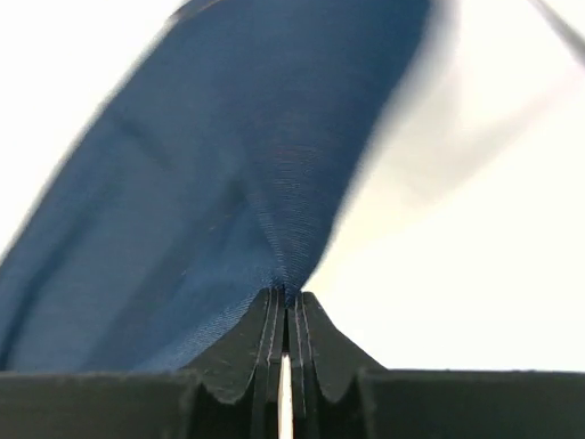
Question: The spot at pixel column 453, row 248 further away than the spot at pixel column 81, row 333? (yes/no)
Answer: No.

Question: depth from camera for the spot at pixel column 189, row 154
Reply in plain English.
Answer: Its depth is about 36.3 cm.

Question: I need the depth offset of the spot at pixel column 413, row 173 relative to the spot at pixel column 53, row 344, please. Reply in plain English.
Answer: I'd say -12.1 cm.

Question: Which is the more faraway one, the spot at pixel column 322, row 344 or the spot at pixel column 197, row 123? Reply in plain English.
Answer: The spot at pixel column 197, row 123 is the more distant one.

